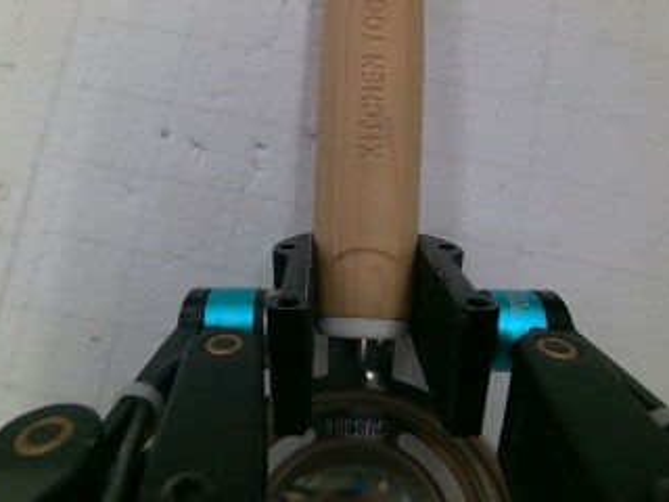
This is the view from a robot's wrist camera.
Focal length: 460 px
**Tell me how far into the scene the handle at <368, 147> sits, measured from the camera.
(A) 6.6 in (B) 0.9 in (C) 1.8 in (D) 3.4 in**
D

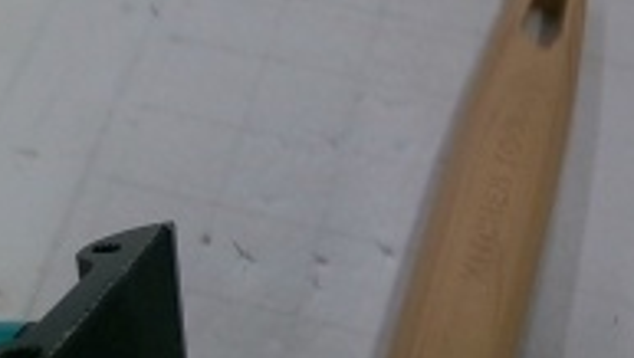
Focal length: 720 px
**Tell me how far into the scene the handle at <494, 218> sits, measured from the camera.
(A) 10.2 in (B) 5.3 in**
B

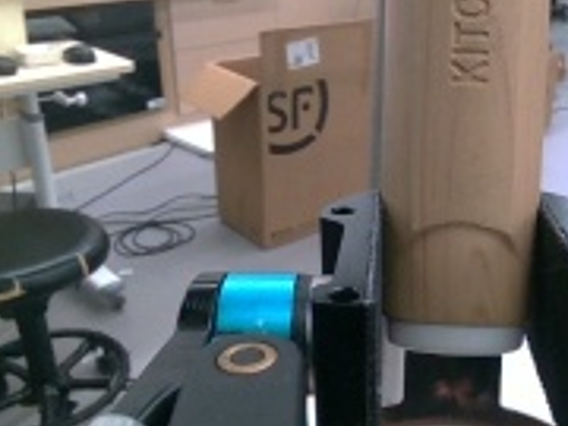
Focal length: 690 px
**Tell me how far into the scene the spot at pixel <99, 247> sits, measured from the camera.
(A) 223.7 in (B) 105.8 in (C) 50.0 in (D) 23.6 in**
C

